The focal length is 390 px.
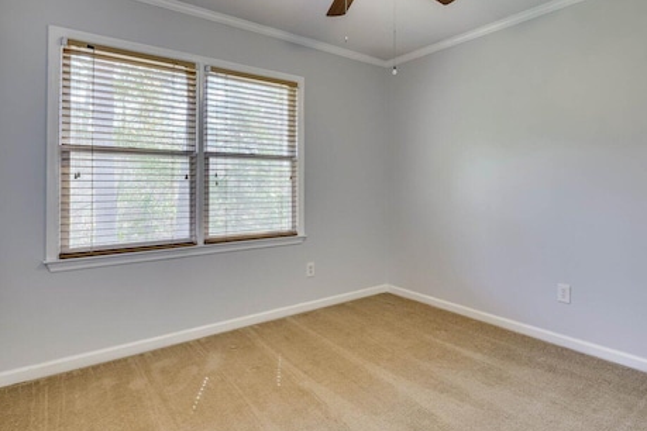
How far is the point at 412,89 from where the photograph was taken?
374 cm

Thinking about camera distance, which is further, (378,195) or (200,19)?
(378,195)

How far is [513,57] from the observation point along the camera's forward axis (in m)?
2.84

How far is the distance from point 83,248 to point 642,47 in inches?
147

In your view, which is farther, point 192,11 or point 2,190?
point 192,11

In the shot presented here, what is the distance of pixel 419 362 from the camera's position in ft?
8.42

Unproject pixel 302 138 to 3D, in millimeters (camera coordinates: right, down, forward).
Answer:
(-174, -699, 3464)

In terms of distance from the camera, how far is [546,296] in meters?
2.77

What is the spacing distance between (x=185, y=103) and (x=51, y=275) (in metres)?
1.38

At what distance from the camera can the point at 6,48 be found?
2.35m

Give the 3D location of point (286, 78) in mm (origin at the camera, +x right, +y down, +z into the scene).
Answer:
(-305, -1202, 3328)

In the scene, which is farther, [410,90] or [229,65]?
[410,90]

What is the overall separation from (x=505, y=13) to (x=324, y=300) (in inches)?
113

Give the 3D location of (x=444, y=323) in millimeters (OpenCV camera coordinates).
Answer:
(1025, 891, 3222)

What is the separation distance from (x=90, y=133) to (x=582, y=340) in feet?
11.6

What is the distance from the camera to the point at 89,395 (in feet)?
7.70

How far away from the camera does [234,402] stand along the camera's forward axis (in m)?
2.22

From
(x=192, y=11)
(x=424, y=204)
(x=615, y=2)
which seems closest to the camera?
(x=615, y=2)

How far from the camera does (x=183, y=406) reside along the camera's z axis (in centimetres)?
220

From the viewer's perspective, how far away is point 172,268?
295cm

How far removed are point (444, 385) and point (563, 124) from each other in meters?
1.95

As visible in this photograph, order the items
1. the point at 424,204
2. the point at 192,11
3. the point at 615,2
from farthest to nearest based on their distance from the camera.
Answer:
the point at 424,204 > the point at 192,11 > the point at 615,2

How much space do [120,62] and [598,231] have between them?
3.38m
